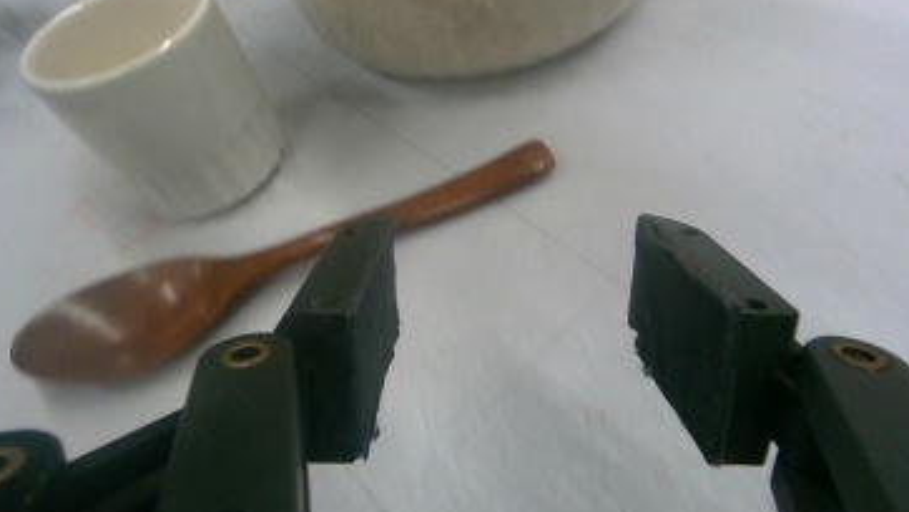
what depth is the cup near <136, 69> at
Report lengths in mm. 160 mm
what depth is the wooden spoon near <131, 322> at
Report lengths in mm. 175 mm
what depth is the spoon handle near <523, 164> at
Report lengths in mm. 196 mm
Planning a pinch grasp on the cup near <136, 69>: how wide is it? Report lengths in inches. 2.4 in
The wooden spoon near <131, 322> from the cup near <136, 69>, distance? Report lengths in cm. 8.0 cm
